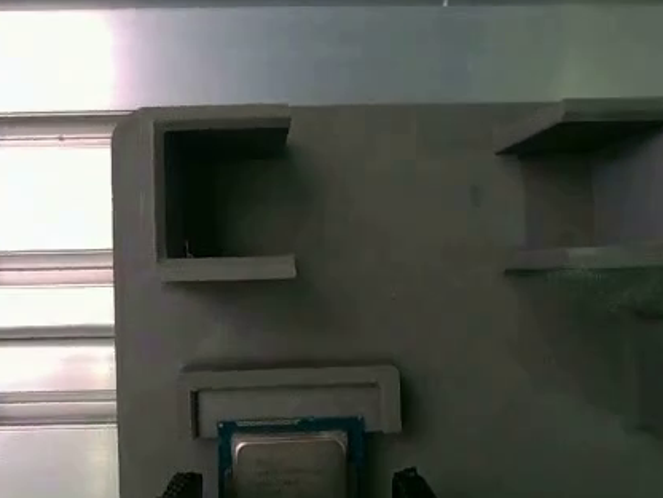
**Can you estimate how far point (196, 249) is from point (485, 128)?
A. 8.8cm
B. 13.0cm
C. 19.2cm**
A.

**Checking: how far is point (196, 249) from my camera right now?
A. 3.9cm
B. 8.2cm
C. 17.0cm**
C.

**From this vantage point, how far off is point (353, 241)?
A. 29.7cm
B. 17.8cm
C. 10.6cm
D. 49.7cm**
B.

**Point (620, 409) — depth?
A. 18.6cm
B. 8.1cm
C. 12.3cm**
A.

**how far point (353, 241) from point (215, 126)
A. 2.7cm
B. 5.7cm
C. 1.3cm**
B.

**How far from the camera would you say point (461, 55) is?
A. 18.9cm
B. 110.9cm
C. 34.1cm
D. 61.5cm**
A.

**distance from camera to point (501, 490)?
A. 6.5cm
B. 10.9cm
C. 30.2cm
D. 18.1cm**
D.

